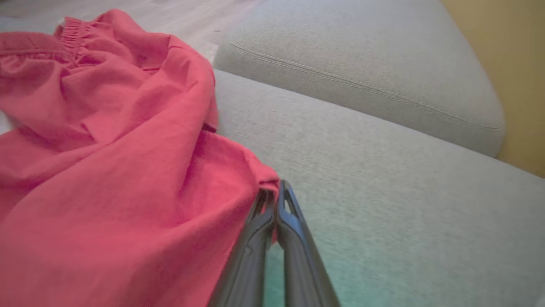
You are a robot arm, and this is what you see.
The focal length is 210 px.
Input: the depth at the surface at (328, 137)? Tell me briefly.
Output: The depth is 0.191m.
Input: Estimate how far from the lens the surface at (271, 105) is. Tell me briefly.
Output: Close to 0.211m.
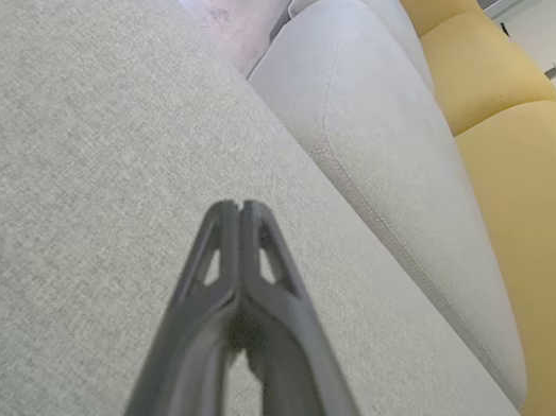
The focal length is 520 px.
Input: the depth at the surface at (460, 67)? Tell me briefly.
Output: The depth is 2.038m.
Input: Estimate how far from the lens the surface at (197, 200) is. Tell me briefly.
Output: Close to 0.245m.
